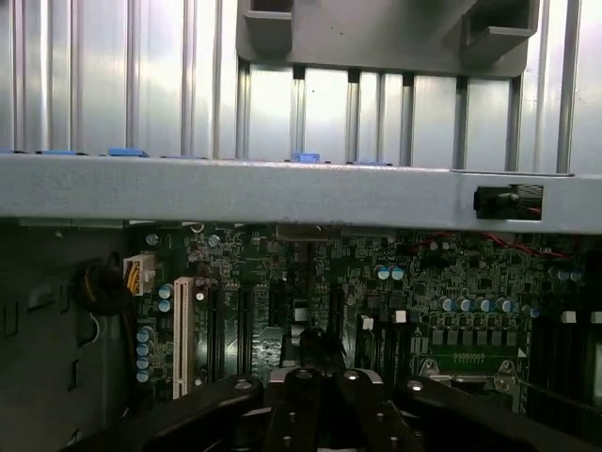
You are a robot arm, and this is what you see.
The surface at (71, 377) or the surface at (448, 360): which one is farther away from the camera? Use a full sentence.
In terms of distance to the camera, between the surface at (71, 377) and the surface at (448, 360) the larger belongs to the surface at (448, 360).
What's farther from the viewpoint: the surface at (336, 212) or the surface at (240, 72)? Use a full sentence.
Of the surface at (336, 212) and the surface at (240, 72), the one farther from the camera is the surface at (240, 72).
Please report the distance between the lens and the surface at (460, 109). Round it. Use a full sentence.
From where the picture was taken, the surface at (460, 109) is about 27 centimetres away.
